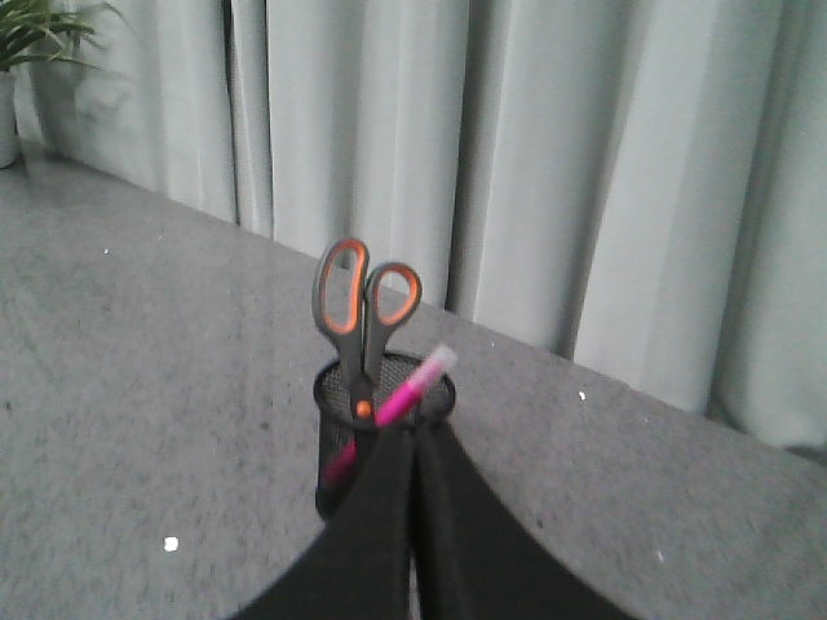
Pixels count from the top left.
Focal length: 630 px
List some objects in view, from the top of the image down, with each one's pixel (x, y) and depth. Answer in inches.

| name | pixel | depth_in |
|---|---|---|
| green potted plant | [30, 30] | 36.9 |
| white curtain | [632, 191] | 21.4 |
| gray and orange scissors | [361, 340] | 16.6 |
| pink highlighter | [411, 392] | 16.2 |
| black mesh pen holder | [337, 428] | 14.8 |

